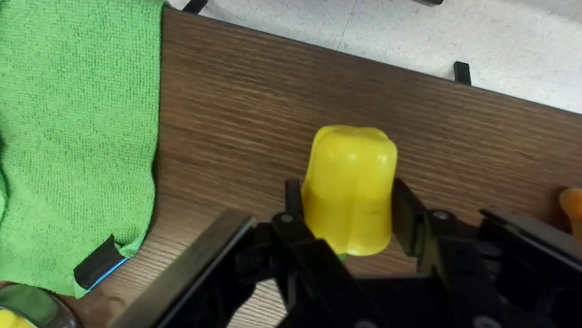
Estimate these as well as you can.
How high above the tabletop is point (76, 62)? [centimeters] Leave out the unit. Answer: 0.0
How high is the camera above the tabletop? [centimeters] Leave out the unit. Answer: 19.6
